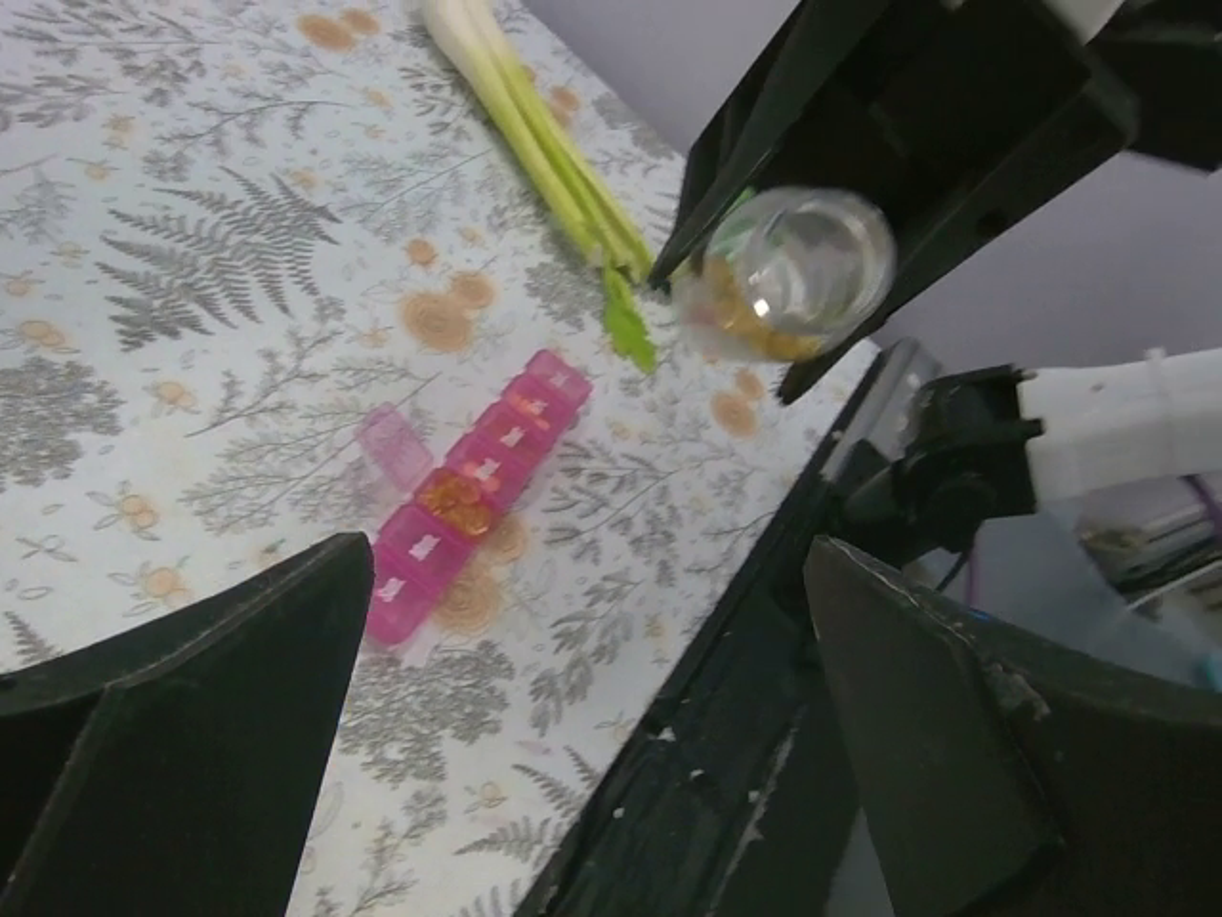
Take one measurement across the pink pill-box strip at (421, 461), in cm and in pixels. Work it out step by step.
True size ≈ 8.7 cm
Opposite edges: (365, 419), (497, 520)
Size in pixels = √((497 − 365)² + (520 − 419)²) = 166 px
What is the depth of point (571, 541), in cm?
41.2
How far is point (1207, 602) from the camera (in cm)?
74.7
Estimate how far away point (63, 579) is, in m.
0.284
